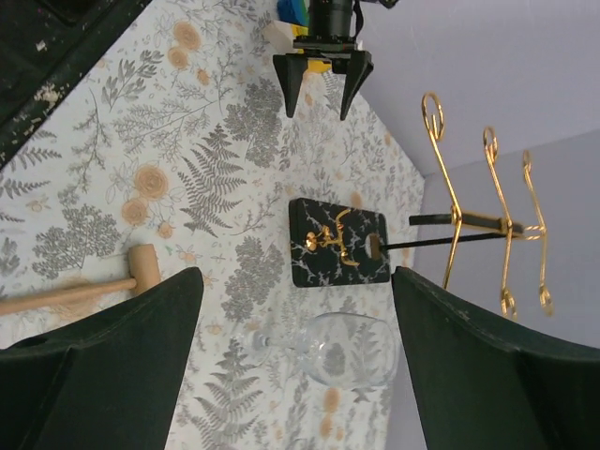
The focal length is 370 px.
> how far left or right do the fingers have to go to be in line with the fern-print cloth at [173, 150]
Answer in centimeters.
left by 15.5
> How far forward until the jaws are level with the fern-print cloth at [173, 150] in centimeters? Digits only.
28.1
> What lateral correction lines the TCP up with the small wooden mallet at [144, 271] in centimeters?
left by 15.8
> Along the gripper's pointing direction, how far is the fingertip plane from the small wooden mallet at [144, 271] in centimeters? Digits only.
12.6
